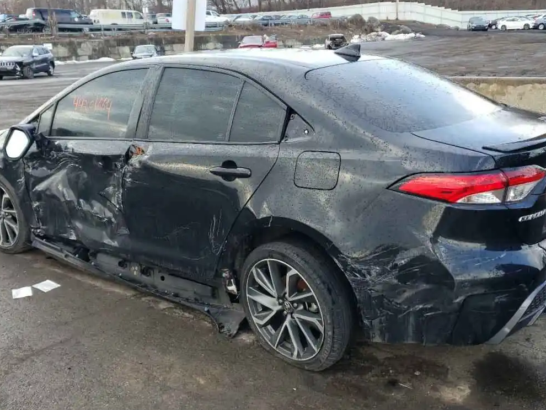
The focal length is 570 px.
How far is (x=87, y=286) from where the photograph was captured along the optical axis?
4.50m

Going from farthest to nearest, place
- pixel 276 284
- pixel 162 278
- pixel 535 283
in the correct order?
pixel 162 278 > pixel 276 284 > pixel 535 283

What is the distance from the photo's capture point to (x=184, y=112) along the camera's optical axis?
11.9 feet

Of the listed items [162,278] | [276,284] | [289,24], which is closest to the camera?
[276,284]

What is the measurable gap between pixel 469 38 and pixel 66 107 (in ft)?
148

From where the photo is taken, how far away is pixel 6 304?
13.8ft

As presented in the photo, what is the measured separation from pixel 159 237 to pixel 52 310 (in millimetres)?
1094

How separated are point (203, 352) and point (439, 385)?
4.61ft

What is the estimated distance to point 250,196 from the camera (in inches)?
125

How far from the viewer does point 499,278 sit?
2.62m

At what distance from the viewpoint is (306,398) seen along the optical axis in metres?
2.99

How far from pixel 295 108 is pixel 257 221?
0.66m

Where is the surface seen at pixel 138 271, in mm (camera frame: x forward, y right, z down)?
(4024, -961, 472)

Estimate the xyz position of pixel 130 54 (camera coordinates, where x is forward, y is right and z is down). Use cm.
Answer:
(4567, -1141, -1209)

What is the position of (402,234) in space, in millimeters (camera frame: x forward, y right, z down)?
(2703, 620, 143)

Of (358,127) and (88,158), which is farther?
(88,158)

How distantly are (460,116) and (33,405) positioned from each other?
283cm

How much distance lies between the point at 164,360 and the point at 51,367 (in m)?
0.67

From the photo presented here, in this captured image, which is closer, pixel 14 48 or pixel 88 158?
pixel 88 158

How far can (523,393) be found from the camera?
294cm

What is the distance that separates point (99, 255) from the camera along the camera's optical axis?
4308 millimetres

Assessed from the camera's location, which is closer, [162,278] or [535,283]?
[535,283]

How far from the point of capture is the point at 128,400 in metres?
3.03
